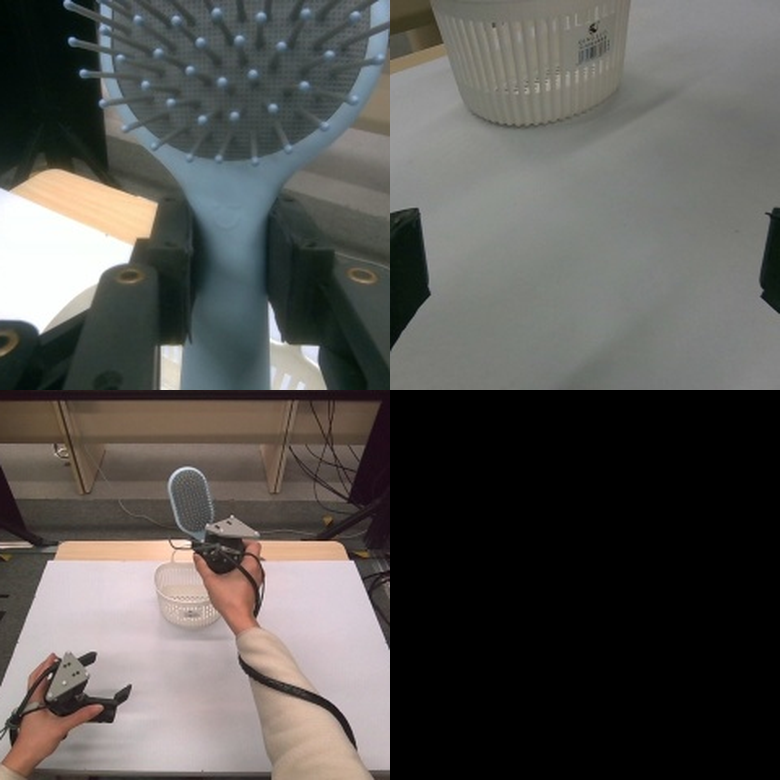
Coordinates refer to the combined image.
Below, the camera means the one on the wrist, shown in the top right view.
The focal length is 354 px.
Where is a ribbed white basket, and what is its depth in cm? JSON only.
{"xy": [535, 66], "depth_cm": 24.8}
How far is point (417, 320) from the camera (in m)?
0.169
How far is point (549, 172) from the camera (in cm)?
24.6
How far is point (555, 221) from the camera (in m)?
0.213
